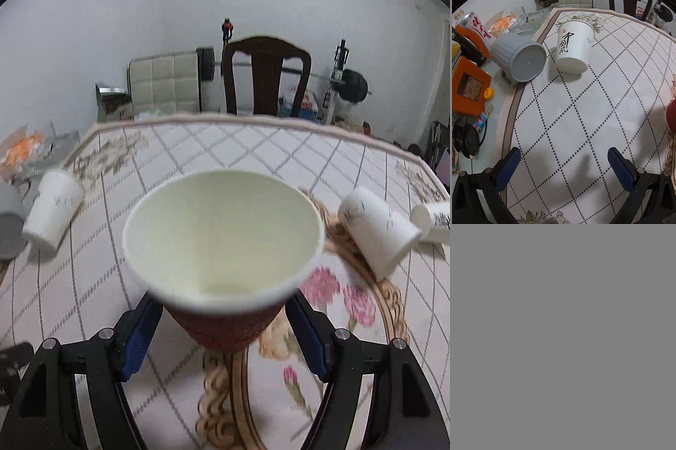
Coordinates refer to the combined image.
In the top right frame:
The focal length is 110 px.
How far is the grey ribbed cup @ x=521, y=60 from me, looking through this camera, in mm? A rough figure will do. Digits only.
143

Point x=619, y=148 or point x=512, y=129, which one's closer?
point x=619, y=148

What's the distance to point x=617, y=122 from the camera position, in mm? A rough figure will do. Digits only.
153

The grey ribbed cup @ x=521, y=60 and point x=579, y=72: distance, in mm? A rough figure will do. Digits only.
100

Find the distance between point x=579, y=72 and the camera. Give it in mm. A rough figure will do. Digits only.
176

